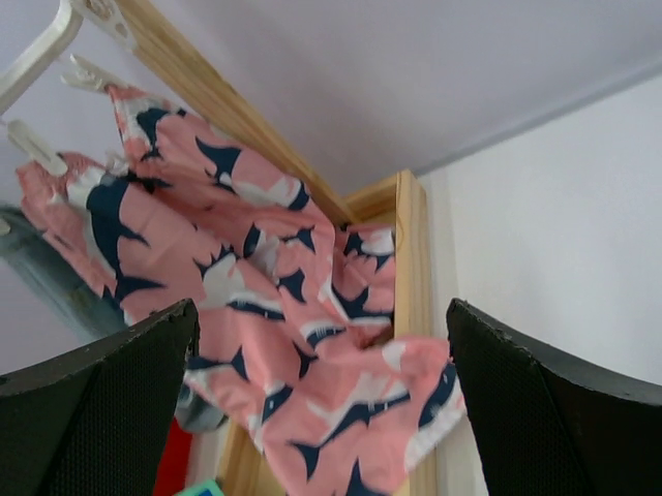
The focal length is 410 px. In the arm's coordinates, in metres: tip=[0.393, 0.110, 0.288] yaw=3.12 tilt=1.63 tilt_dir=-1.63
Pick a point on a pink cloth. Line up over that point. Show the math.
Pink cloth: at (203, 222)
Spot straight below the gripper: (536, 477)
Gap right in the picture ≈ -0.219 m
Gap up in the picture ≈ 0.249 m
Picture right, in the arm's axes = (cos(yaw), sin(yaw)) = (cos(3.12), sin(3.12)) = (-1.000, 0.022)
Picture up, in the arm's axes = (-sin(yaw), cos(yaw)) = (-0.022, -1.000)
Move = gap right · picture right + gap up · picture up = -0.219 · (-1.000, 0.022) + 0.249 · (-0.022, -1.000) = (0.214, -0.254) m
New position = tip + move = (0.393, 0.110) + (0.214, -0.254) = (0.607, -0.144) m
Distance to move = √(0.214² + (-0.254)²) = 0.332 m
Lined up before the move (within 0.02 m)? 0.332 ≥ 0.02, so no
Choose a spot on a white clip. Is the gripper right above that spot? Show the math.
White clip: at (19, 133)
Spot straight below the gripper: (536, 477)
Gap right in the picture ≈ -0.236 m
Gap up in the picture ≈ 0.213 m
Picture right, in the arm's axes = (cos(yaw), sin(yaw)) = (cos(3.12), sin(3.12)) = (-1.000, 0.022)
Picture up, in the arm's axes = (-sin(yaw), cos(yaw)) = (-0.022, -1.000)
Move = gap right · picture right + gap up · picture up = -0.236 · (-1.000, 0.022) + 0.213 · (-0.022, -1.000) = (0.231, -0.218) m
New position = tip + move = (0.393, 0.110) + (0.231, -0.218) = (0.624, -0.108) m
Distance to move = √(0.231² + (-0.218)²) = 0.318 m
Lined up (within 0.02 m)? 0.318 ≥ 0.02, so no
